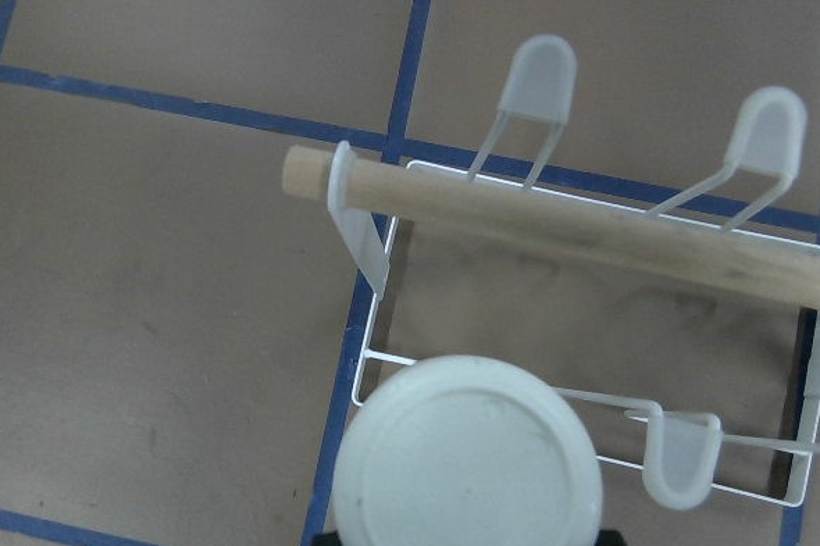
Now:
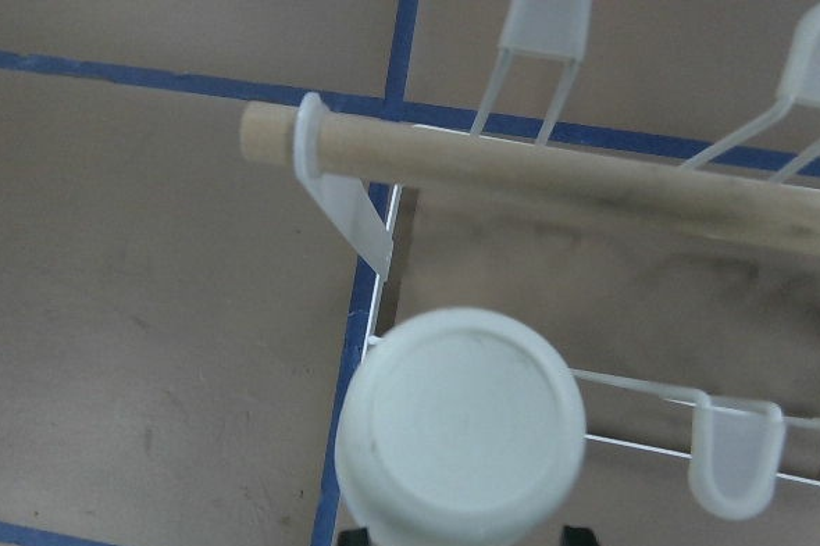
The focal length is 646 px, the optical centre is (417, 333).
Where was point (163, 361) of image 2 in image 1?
[170, 365]
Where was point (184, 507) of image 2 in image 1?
[183, 502]
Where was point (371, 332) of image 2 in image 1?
[367, 346]
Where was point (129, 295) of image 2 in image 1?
[142, 302]
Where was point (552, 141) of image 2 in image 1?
[539, 181]
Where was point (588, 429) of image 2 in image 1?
hidden
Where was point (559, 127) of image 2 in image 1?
[545, 169]
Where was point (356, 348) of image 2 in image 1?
[352, 360]
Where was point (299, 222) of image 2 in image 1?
[304, 243]
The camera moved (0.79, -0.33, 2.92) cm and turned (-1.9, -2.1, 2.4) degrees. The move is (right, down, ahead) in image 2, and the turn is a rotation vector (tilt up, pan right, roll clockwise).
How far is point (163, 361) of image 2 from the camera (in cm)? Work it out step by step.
Same point in image 1: (170, 365)
Lens distortion: small
Corrected for the turn = (170, 365) rotated by (1.9, 2.1, -2.4) degrees = (198, 353)
Shift in x = 198 - 163 = 35 px
Pixels from centre = 198 - 417 = -219 px
Depth = (focal length * move right - pixels from centre * move ahead) / shift = (646 * 0.79 - (-219) * 2.92) / 35 = (510.34 - (-639.48)) / 35 = 1149.82 / 35 = 32.9 cm
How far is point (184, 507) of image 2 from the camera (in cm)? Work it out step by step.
Same point in image 1: (183, 502)
Lens distortion: small
Corrected for the turn = (183, 502) rotated by (1.9, 2.1, -2.4) degrees = (218, 486)
Shift in x = 218 - 184 = 34 px
Pixels from centre = 218 - 417 = -199 px
Depth = (focal length * move right - pixels from centre * move ahead) / shift = (646 * 0.79 - (-199) * 2.92) / 34 = (510.34 - (-581.08)) / 34 = 1091.42 / 34 = 32.1 cm
